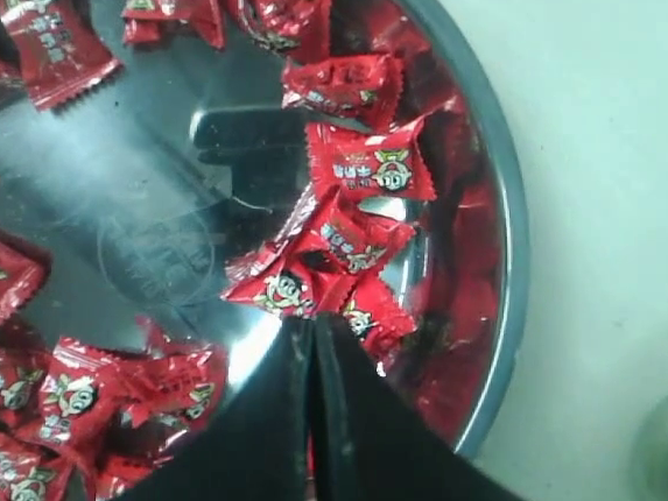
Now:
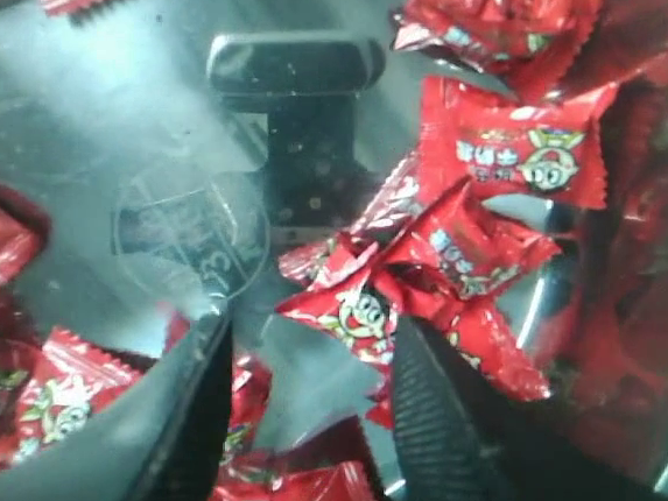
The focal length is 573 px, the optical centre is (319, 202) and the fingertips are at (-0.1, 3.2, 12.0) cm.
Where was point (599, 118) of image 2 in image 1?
[416, 138]
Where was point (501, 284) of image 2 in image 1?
[378, 260]
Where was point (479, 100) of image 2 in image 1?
[343, 136]
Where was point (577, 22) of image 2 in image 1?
[391, 80]
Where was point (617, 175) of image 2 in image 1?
[442, 176]
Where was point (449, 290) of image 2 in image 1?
[341, 268]
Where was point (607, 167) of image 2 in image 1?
[431, 170]
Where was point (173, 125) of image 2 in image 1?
[133, 177]
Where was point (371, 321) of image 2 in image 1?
[290, 294]
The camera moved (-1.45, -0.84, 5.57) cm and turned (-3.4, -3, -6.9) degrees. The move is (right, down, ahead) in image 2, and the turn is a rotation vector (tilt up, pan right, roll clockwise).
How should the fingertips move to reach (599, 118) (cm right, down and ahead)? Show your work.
In image 1: (416, 138)
Lens distortion: small
Corrected for the turn = (416, 138) rotated by (3.4, 3, 6.9) degrees = (457, 117)
Disparity in x = 457 − 599 = -142 px
Pixels from centre = 457 − 319 = 138 px
Depth = (focal length × move right − pixels from centre × move ahead) / disparity = (573 × (-1.45) − 138 × 5.57) / (-142) = (-830.85 − 768.66) / (-142) = -1599.51 / (-142) = 11.3 cm
Right of the camera = (x − centre x) × depth / focal length = (599 − 319) × 11.3 / 573 = 5.5 cm
Down from the camera = (y − centre y) × depth / focal length = (118 − 202) × 11.3 / 573 = -1.7 cm
Offset = (right, down, depth) − fingertips = (5.5, -1.7, 11.3) − (-0.1, 3.2, 12.0) = (5.6, -4.9, -0.7) cm
If I closed now, would that point be between the fingertips? no
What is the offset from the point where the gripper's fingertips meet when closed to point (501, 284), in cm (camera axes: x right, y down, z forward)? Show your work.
In image 1: (378, 260)
Lens distortion: small
Corrected for the turn = (378, 260) rotated by (3.4, 3, 6.9) degrees = (403, 235)
Disparity in x = 403 − 501 = -98 px
Pixels from centre = 403 − 319 = 84 px
Depth = (focal length × move right − pixels from centre × move ahead) / disparity = (573 × (-1.45) − 84 × 5.57) / (-98) = (-830.85 − 467.88) / (-98) = -1298.73 / (-98) = 13.3 cm
Right of the camera = (x − centre x) × depth / focal length = (501 − 319) × 13.3 / 573 = 4.2 cm
Down from the camera = (y − centre y) × depth / focal length = (284 − 202) × 13.3 / 573 = 1.9 cm
Offset = (right, down, depth) − fingertips = (4.2, 1.9, 13.3) − (-0.1, 3.2, 12.0) = (4.3, -1.3, 1.3) cm
If I closed now, would that point be between the fingertips? no
